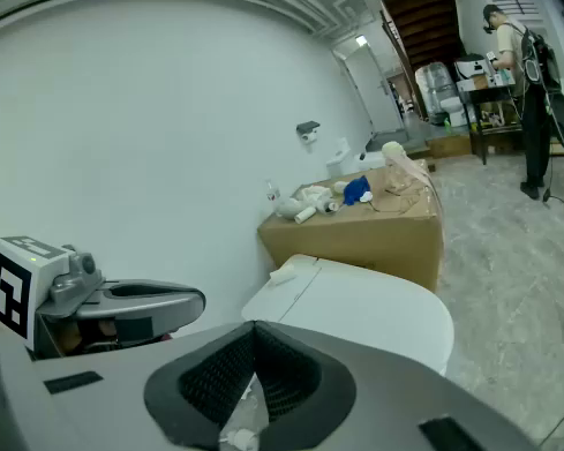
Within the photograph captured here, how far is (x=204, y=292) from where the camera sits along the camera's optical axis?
2.406ft

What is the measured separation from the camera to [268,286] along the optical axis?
73.0cm

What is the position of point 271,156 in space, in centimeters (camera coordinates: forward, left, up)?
(113.5, 6.3, 46.5)

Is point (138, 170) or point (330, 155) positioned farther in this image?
point (330, 155)

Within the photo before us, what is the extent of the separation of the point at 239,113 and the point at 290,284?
40.13 inches

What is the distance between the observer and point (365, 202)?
703 millimetres

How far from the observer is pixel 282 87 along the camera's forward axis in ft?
4.320

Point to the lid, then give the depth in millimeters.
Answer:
(373,303), 481 millimeters

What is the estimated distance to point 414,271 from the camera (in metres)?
0.549

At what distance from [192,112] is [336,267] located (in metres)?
1.011

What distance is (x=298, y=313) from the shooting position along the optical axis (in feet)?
1.834

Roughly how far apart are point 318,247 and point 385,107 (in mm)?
4368

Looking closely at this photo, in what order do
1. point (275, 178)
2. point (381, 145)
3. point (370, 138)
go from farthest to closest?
point (370, 138) > point (381, 145) > point (275, 178)

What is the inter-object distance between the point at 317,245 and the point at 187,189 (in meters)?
0.636

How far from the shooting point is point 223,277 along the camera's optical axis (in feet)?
2.671

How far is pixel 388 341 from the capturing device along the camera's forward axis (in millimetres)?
365

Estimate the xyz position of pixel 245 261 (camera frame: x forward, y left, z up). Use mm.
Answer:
(917, 199, -194)

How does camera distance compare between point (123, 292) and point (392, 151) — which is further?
point (392, 151)
